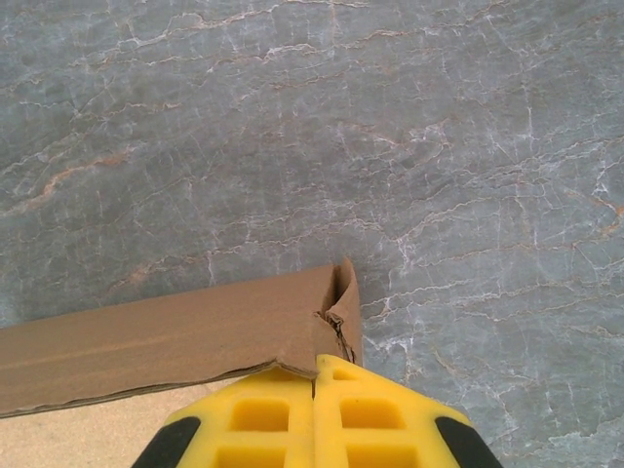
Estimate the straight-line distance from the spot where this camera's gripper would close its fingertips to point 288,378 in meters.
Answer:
0.016

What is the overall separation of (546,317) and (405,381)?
0.352 ft

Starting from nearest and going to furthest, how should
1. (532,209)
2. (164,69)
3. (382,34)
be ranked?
(532,209), (382,34), (164,69)

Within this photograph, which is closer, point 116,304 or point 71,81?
point 116,304

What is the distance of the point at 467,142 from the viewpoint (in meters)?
0.279

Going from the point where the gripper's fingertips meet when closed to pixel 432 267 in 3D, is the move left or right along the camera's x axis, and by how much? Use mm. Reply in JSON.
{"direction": "right", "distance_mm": 84}

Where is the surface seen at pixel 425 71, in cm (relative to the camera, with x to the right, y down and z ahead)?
(8.3, -12.1, 28.8)

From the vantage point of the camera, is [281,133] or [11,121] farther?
[11,121]

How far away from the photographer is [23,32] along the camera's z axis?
1.116ft

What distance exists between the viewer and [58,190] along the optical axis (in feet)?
1.052

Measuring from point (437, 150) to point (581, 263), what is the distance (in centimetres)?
12.7

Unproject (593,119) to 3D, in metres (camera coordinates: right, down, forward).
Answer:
(0.198, -0.079, 0.269)

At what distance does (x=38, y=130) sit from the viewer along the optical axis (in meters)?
0.329

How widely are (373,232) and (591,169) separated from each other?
15.9 cm

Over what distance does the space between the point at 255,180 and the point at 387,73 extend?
13.1 centimetres

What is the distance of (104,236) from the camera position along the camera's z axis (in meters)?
0.311

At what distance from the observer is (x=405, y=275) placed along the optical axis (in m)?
0.276

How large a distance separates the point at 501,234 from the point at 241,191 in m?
0.196

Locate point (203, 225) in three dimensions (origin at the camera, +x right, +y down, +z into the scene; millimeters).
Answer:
(-89, -4, 300)

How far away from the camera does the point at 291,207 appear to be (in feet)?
0.959

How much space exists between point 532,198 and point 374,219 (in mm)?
113

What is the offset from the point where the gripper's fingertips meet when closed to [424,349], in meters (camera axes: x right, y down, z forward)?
(0.077, 0.049, 0.176)

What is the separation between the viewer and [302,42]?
0.304 m

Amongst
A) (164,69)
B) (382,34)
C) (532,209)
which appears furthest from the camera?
(164,69)

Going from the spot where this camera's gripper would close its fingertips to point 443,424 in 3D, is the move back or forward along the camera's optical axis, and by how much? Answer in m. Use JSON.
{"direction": "back", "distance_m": 0.031}

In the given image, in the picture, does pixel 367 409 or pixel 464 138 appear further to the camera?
pixel 464 138

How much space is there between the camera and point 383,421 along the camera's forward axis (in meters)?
0.073
